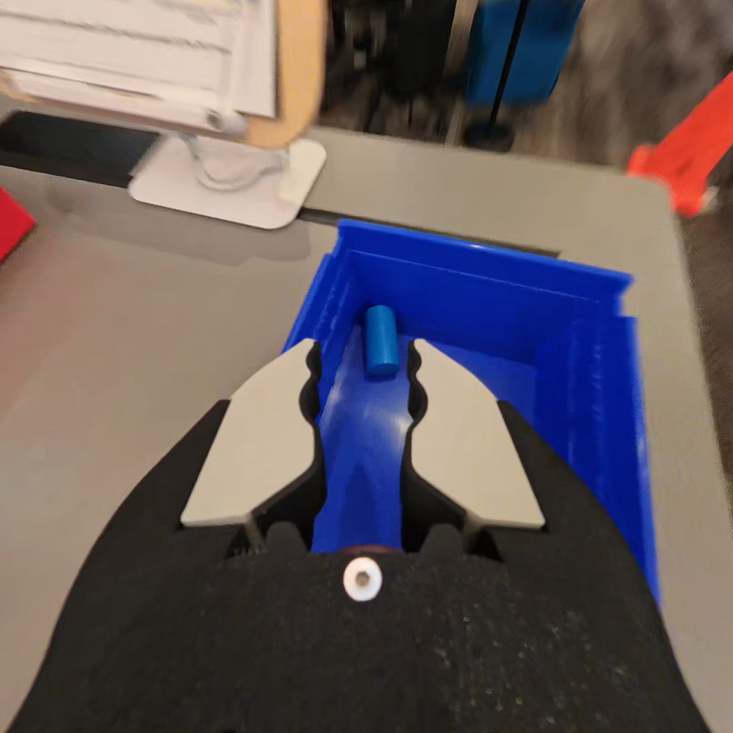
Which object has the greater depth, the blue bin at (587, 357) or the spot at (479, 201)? The spot at (479, 201)
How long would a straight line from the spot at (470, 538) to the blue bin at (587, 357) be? 22.3 centimetres
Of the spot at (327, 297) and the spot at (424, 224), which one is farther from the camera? The spot at (424, 224)
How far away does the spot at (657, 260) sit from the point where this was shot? 34.5 centimetres
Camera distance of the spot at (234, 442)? 7.8 centimetres
